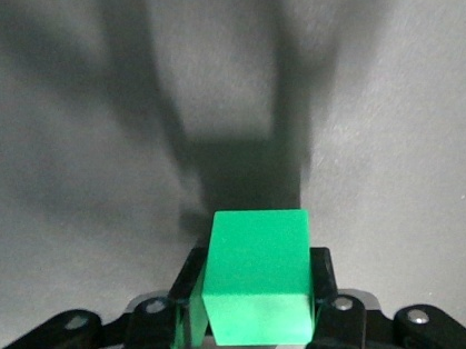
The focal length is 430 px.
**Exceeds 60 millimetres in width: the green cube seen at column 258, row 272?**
no

